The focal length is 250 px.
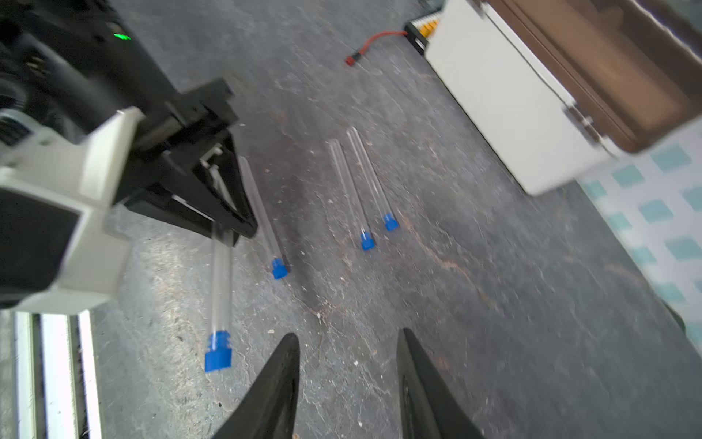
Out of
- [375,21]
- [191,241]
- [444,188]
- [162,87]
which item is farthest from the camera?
[375,21]

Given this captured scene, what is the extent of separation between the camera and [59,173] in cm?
10.0

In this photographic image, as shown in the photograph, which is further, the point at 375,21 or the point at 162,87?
the point at 375,21

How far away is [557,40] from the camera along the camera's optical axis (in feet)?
1.00

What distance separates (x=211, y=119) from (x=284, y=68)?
0.29 m

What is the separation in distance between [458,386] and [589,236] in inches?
12.95

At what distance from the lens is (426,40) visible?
18.44 inches

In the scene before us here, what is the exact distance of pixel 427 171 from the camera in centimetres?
38.7

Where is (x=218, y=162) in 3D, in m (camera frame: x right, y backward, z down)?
(-0.098, -0.191, -0.036)

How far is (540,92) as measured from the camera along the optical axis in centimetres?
32.5

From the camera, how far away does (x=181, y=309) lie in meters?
0.27

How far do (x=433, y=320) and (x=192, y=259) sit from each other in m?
0.30

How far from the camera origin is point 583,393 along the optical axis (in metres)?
0.31

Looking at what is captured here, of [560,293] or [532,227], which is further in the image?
[532,227]

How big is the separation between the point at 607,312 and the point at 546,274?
0.331ft

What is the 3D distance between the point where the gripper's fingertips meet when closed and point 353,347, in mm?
210

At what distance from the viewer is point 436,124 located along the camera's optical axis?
42.4cm

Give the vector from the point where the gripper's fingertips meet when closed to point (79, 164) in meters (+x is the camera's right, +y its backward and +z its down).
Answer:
(-0.115, -0.010, -0.070)

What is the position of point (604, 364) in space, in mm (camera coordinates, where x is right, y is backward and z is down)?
(350, -331, 191)

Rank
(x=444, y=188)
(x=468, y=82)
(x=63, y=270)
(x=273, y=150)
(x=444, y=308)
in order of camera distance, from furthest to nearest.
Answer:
(x=468, y=82) → (x=444, y=188) → (x=273, y=150) → (x=444, y=308) → (x=63, y=270)

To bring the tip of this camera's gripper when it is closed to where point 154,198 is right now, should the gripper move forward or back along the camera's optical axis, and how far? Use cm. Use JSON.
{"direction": "forward", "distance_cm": 6.4}

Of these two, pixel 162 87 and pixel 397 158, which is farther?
pixel 397 158

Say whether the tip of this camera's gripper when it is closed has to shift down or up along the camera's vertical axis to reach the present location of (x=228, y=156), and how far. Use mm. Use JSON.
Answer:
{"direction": "up", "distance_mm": 92}

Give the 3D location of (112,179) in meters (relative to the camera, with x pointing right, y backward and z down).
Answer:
(-0.106, -0.112, -0.014)

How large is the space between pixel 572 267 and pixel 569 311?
66 mm

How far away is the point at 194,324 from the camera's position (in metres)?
0.26

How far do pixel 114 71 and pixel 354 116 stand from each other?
1.008ft
